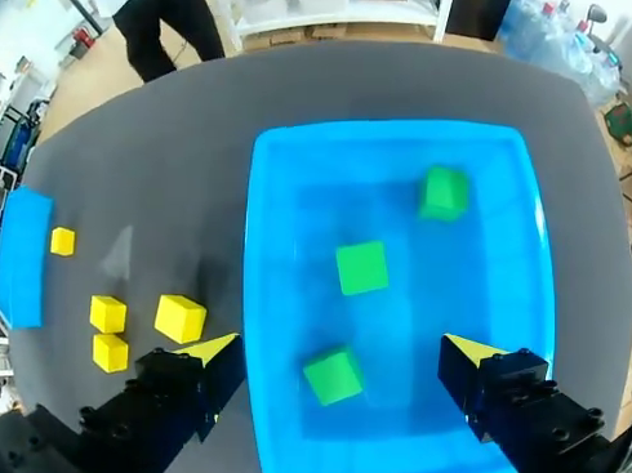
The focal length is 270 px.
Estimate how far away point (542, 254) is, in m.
0.127
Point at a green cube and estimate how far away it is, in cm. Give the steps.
Location: (361, 262)
Edge pixels: (338, 271), (385, 264)
Span in the image = sqrt((385 - 338)**2 + (271 - 264)**2) = 48 px
Actual span ~ 3.0 cm
Depth = focal length * actual span / span in the image = 270 * 3.0 / 48 = 16.9 cm
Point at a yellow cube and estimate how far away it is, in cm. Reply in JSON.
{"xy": [181, 317], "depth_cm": 17.2}
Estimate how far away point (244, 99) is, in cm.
23.9
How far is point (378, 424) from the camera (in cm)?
17.7
